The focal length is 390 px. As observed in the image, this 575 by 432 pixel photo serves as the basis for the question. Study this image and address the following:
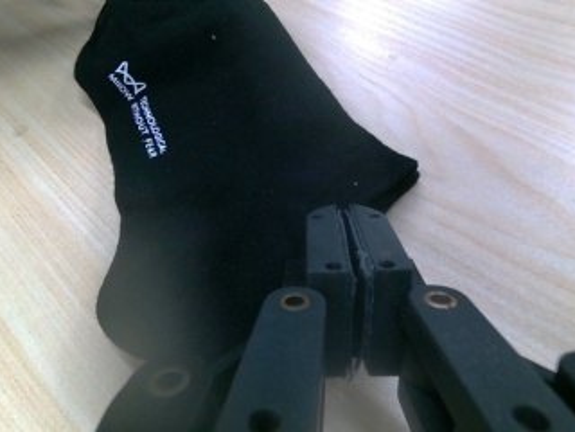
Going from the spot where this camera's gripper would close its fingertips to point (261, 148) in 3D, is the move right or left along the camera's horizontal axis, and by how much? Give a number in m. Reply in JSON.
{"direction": "left", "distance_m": 0.024}

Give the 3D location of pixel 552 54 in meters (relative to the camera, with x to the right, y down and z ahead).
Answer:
(0.113, -0.068, 0.159)

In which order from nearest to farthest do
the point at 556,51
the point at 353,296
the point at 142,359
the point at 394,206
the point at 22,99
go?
the point at 353,296 < the point at 142,359 < the point at 394,206 < the point at 556,51 < the point at 22,99

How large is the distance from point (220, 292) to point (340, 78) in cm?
10.8

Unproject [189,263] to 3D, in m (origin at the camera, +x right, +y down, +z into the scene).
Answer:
(-0.027, 0.013, 0.109)

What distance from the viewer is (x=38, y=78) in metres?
0.188

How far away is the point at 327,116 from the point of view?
0.145 metres

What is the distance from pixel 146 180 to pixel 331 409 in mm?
93

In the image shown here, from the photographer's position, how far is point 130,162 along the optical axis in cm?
14.4

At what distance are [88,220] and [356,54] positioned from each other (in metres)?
0.128

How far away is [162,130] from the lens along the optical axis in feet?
0.503

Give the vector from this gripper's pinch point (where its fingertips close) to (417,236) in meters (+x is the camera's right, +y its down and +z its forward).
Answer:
(0.027, 0.000, 0.011)

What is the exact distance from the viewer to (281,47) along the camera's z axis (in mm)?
169

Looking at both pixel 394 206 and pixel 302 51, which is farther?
pixel 302 51

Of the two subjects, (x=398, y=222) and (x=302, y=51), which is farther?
(x=302, y=51)

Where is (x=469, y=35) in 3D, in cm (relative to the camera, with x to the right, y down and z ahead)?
(8.2, -8.1, 17.1)

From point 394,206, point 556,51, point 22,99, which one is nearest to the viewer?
point 394,206

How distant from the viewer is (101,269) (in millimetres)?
125

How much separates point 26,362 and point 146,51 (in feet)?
0.421

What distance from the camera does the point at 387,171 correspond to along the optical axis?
0.122 meters

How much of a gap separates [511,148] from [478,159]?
13 mm

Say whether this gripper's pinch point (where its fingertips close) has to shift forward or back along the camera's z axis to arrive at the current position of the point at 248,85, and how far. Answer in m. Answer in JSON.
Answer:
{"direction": "forward", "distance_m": 0.050}

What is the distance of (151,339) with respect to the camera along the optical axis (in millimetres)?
98

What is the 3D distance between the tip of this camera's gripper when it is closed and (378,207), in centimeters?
1.6

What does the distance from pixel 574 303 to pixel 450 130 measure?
0.234 feet

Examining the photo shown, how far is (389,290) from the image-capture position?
0.235 ft
